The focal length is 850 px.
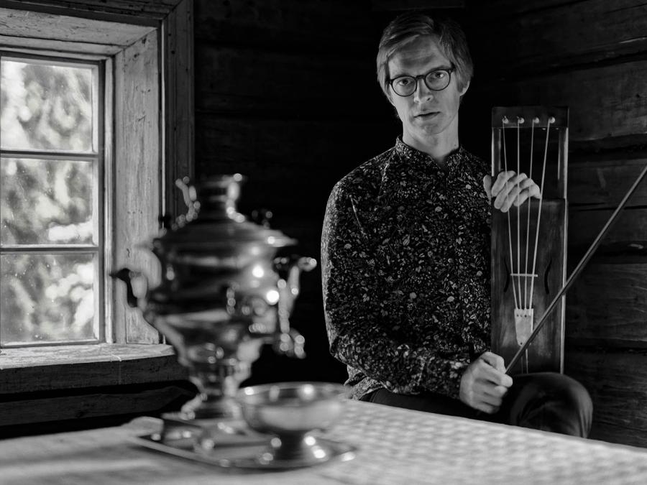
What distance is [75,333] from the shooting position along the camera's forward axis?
280cm

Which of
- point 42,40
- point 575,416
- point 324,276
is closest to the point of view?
point 575,416

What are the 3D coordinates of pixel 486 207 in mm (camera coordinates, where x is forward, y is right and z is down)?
(2340, 452, -98)

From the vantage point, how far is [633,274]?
2.44 meters

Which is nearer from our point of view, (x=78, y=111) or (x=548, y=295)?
(x=548, y=295)

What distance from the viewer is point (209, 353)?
1229 mm

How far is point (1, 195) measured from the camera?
105 inches

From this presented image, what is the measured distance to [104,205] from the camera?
282 cm

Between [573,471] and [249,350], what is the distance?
0.48 meters

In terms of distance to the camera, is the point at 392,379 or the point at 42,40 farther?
the point at 42,40

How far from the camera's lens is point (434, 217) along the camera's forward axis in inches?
90.4

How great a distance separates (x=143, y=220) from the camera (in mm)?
2688

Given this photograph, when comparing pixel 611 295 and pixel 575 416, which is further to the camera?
pixel 611 295

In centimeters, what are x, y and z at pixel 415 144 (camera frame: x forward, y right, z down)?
(238, 26, -28)

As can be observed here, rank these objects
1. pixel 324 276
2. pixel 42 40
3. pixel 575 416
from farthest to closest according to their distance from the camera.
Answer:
pixel 42 40, pixel 324 276, pixel 575 416

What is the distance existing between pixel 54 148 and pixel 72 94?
0.19 metres

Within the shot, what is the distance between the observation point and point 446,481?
107cm

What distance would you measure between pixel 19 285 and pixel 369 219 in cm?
117

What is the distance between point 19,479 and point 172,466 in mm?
196

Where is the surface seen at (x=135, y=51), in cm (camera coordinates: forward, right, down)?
(272, -60, -61)

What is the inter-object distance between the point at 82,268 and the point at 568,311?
157 cm

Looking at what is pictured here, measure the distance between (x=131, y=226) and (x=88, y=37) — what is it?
61 centimetres

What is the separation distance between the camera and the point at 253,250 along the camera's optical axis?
46.9 inches
